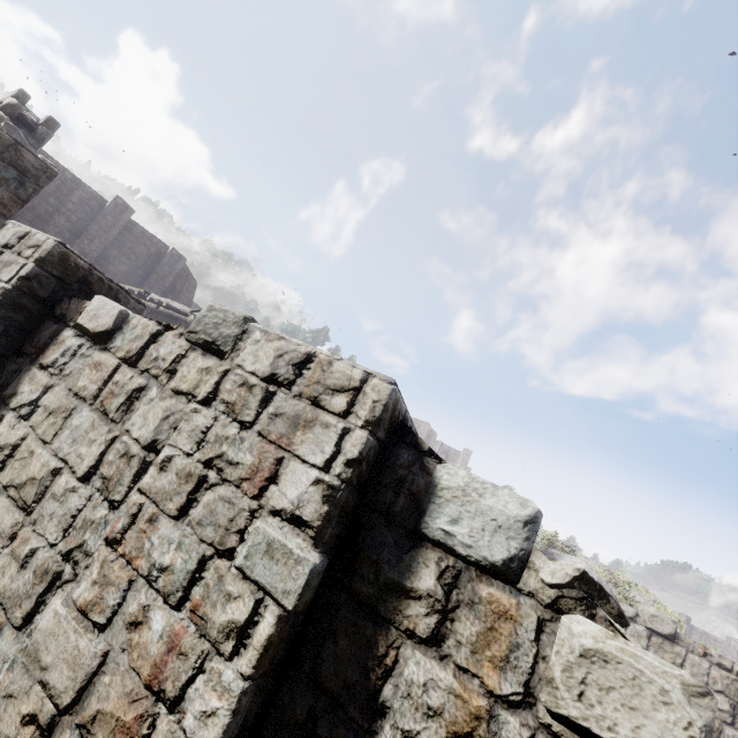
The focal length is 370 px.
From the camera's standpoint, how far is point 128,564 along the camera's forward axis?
217cm

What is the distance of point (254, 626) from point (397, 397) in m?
1.43

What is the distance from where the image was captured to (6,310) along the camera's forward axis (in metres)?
3.86

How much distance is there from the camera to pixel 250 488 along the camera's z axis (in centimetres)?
218

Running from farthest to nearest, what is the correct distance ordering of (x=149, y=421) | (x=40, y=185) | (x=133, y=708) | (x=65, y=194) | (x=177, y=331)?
(x=65, y=194) > (x=40, y=185) > (x=177, y=331) > (x=149, y=421) > (x=133, y=708)

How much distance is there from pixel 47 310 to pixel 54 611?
11.2 ft

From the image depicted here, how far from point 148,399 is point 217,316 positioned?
93 centimetres

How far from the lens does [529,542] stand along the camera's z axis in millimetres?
2041

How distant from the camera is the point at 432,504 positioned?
7.30 feet

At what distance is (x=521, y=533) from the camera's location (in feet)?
6.72

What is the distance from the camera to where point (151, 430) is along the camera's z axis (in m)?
3.06

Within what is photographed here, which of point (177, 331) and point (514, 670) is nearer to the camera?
point (514, 670)

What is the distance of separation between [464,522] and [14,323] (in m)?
4.90

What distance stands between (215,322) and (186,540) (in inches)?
74.4

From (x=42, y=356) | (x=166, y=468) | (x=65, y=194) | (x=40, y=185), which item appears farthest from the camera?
(x=65, y=194)

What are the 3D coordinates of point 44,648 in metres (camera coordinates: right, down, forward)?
(-1.81, 1.56, 2.06)

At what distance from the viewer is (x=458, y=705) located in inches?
72.2

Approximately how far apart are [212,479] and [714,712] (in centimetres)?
268

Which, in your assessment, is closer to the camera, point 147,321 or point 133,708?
point 133,708

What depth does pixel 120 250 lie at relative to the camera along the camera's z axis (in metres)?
24.1

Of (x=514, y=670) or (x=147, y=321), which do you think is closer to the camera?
(x=514, y=670)

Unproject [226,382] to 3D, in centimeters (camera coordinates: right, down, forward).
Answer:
(-99, 9, 257)

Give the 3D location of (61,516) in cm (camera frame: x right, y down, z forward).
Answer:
(-243, 116, 292)
